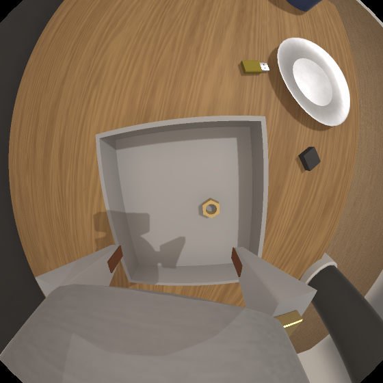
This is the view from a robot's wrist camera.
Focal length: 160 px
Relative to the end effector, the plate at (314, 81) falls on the right.
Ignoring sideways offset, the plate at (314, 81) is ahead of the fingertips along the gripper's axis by 3.1 inches.
